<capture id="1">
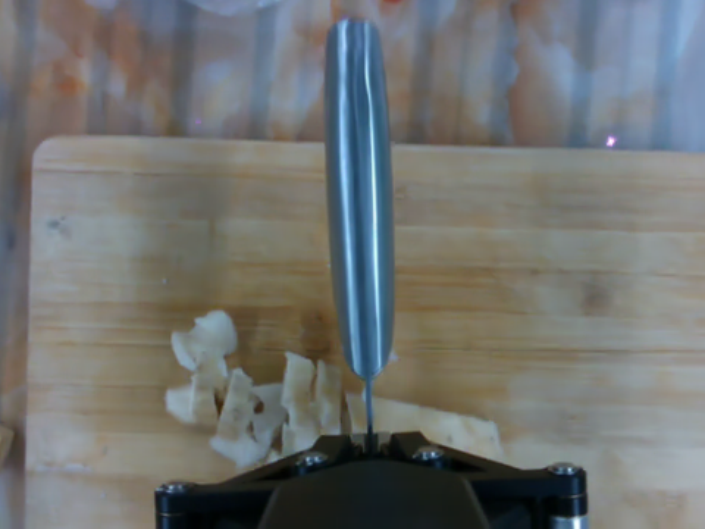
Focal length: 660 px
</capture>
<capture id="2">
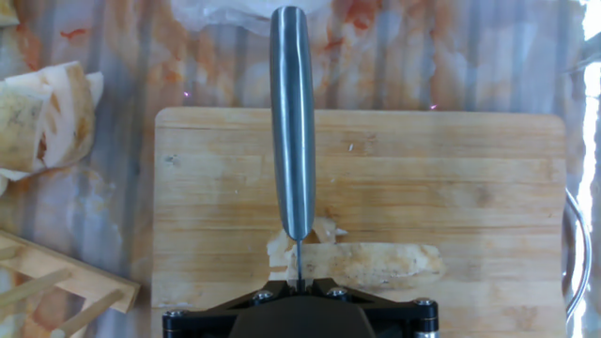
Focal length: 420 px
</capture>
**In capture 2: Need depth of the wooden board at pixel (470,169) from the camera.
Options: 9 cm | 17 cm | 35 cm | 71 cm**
35 cm

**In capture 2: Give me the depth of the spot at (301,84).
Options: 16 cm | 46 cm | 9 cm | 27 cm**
16 cm

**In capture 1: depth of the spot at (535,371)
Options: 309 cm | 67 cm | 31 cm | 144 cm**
31 cm

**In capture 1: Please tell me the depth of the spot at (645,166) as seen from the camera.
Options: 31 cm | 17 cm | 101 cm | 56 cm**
31 cm

